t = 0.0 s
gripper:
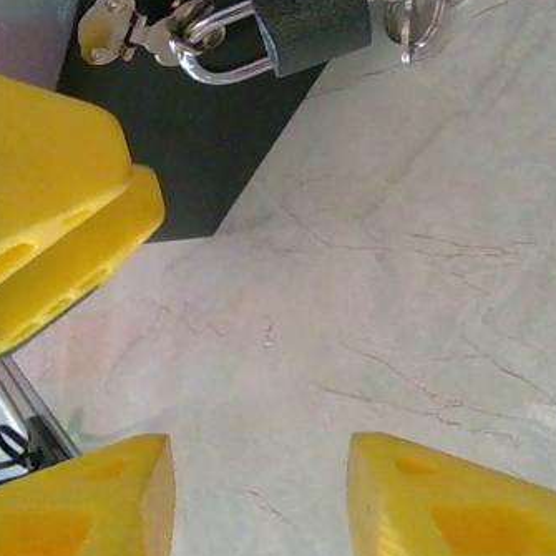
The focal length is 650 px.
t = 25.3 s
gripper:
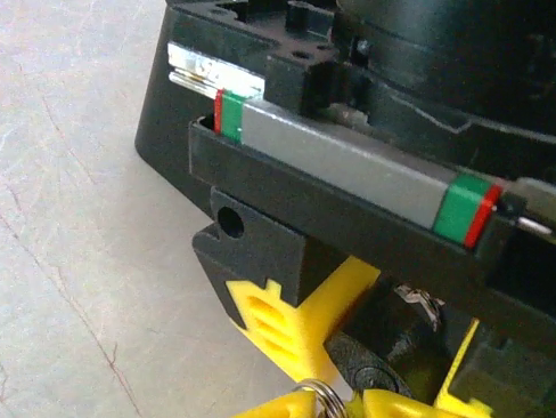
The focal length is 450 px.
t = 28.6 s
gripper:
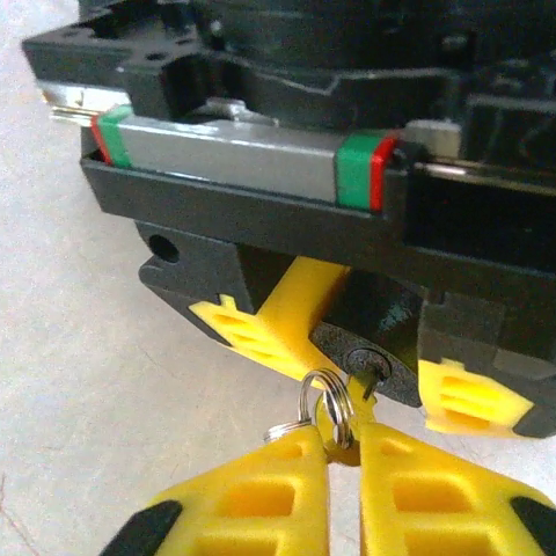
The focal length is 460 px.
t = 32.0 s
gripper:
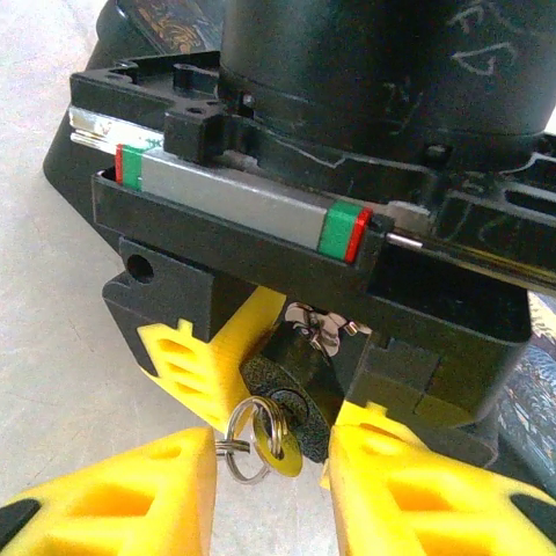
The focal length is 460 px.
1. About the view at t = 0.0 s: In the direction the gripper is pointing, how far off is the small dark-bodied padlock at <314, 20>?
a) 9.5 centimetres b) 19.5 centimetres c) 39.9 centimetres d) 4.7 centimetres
a
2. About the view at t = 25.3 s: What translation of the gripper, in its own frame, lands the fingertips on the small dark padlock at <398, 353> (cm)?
1.2 centimetres to the right / 1.0 centimetres up / 0.7 centimetres forward
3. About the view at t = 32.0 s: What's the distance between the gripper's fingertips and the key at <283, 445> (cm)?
1.6 centimetres
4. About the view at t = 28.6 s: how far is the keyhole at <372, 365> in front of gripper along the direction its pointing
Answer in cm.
1.2 centimetres
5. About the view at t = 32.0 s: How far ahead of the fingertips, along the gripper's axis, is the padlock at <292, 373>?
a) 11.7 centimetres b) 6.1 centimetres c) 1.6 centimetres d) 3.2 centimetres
c
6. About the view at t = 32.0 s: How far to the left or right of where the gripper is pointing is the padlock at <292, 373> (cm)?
0.5 centimetres to the right
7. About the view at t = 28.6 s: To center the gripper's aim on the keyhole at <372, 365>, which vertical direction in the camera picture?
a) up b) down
a
